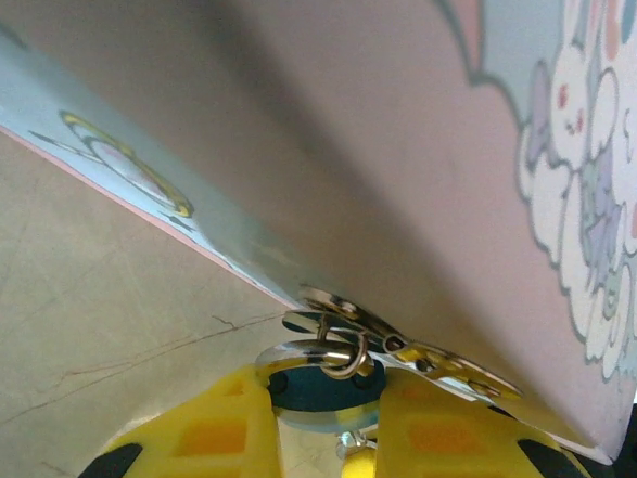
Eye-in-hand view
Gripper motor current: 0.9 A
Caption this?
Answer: Yellow gripper at a pastel box's metal clasp
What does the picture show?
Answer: A yellow gripper is at the metal clasp of a pastel box-like object printed with cartoon rabbits.
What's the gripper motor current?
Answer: The gripper motor current is 0.9 A.
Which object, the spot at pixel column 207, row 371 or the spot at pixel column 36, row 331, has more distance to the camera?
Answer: spot at pixel column 207, row 371
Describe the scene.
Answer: Two yellow gripper fingers are around a shiny metal ring and a dark teal part beside a metal clasp. The clasp is on a pastel pink and blue box-like object decorated with cartoon white rabbits. A pale surface with thin reddish-brown lines or cracks is visible on the left.
